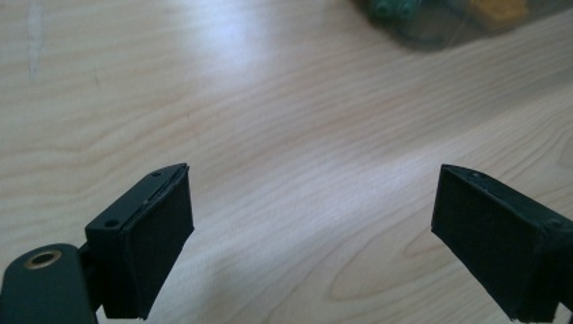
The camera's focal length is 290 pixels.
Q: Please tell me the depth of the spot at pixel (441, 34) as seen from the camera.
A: 0.217 metres.
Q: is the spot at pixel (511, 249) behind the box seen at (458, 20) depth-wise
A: no
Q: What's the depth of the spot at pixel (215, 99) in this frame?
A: About 0.174 metres from the camera.
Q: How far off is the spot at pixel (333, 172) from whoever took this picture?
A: It's roughly 0.152 metres from the lens.
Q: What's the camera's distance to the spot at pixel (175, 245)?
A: Somewhere near 0.076 metres.
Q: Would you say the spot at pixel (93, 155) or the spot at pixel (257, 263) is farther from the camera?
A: It would be the spot at pixel (93, 155).
